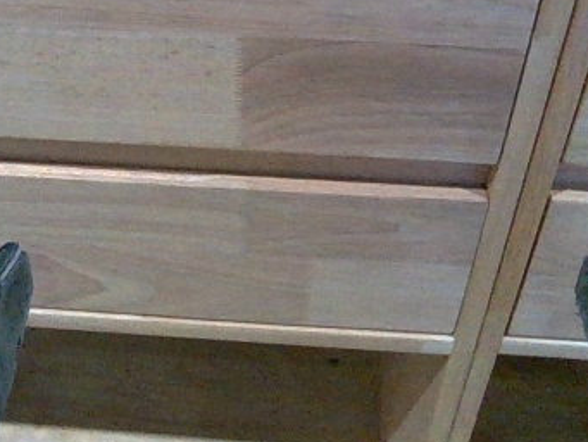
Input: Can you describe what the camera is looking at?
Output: The view shows a piece of light wooden furniture with flat panels that look like drawer fronts, split by an upright post on the right. Below the panels there is a darker, shadowed wooden space. Dark gripper fingers poke in at the left and right edges.
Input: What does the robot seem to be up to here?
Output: It may be working with the wooden drawers, but the exact task isn't clear from this photo.
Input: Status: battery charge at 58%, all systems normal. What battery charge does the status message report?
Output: The battery charge is reported as 58%.
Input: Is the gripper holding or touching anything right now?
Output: Nothing that I can see.
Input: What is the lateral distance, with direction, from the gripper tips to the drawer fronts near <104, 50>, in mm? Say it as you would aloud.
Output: Left ninety millimetres.
